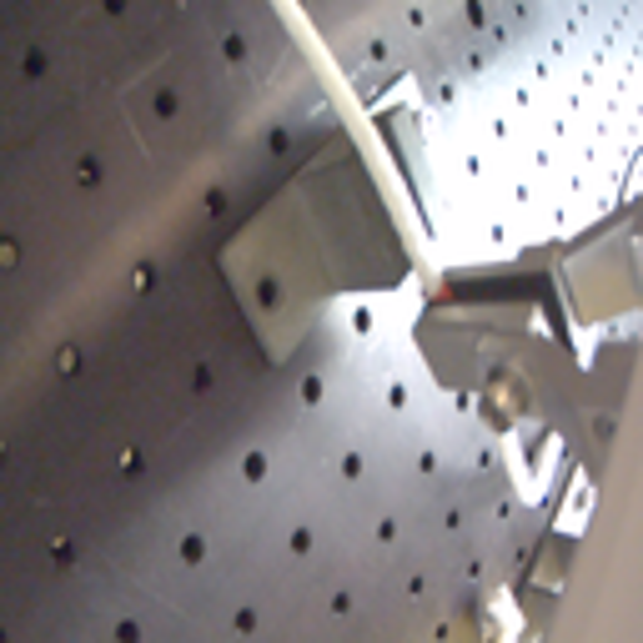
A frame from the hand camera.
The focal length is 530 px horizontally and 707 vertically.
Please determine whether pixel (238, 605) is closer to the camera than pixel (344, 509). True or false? true
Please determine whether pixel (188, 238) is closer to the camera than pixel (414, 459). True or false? true
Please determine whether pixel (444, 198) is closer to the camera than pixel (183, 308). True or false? false
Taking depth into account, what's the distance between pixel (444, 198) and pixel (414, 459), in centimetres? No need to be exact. 7 cm
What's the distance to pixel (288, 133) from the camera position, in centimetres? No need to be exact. 15 cm
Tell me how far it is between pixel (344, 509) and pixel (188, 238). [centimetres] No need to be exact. 8 cm
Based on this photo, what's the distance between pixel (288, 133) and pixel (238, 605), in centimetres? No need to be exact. 10 cm
